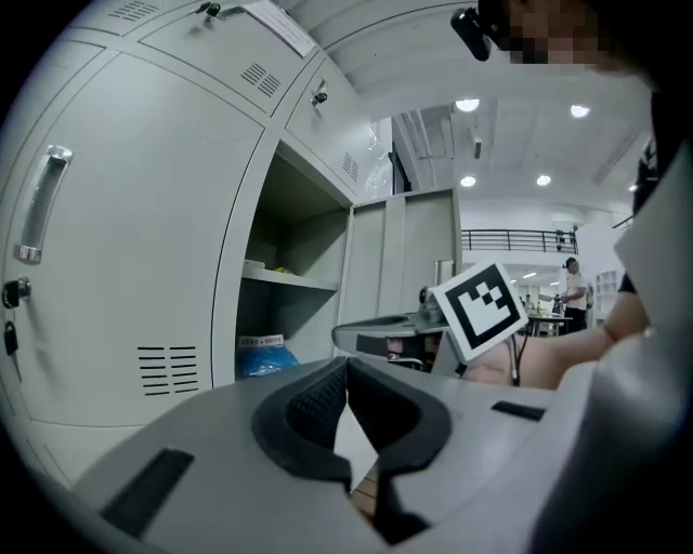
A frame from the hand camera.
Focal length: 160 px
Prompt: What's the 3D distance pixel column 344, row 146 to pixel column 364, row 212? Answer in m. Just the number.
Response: 0.192

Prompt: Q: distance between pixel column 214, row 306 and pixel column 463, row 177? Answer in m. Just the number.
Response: 6.873

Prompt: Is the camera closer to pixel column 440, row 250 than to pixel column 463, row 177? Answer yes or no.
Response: yes

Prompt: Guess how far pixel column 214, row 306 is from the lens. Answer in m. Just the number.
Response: 0.163

